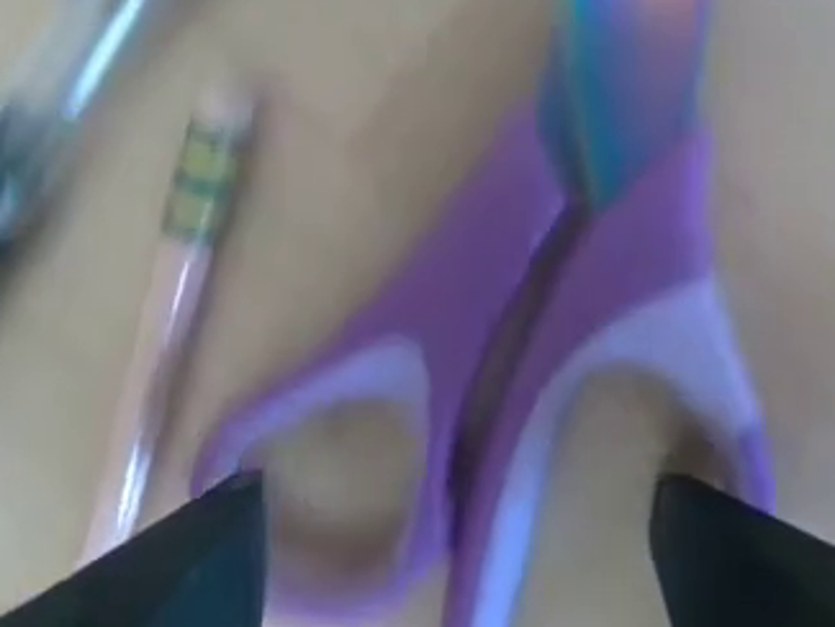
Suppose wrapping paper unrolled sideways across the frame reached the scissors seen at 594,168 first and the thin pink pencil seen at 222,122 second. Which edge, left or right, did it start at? right
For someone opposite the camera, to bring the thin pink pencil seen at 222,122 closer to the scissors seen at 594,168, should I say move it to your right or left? left
